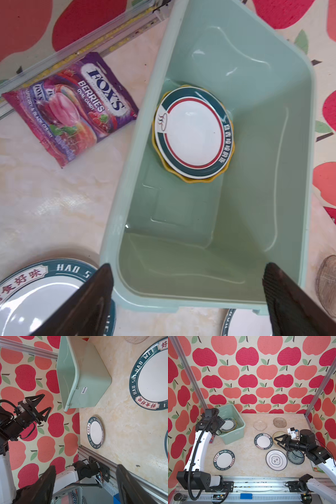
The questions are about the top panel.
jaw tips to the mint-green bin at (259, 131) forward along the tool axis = 0.308m
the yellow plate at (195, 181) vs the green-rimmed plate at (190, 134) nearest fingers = The yellow plate
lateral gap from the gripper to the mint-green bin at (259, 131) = 0.148m right
